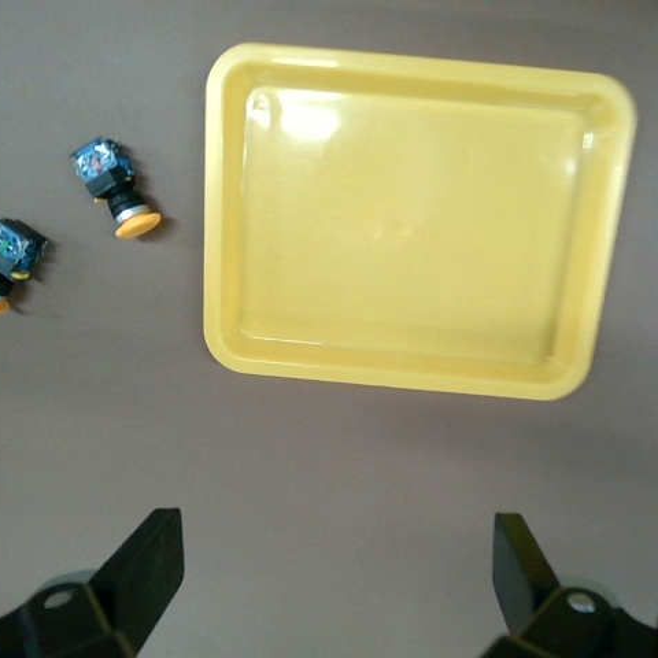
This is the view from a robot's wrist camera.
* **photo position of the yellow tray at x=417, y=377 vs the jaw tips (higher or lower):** higher
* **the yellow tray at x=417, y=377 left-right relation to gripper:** right
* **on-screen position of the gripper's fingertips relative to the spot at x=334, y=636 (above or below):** above
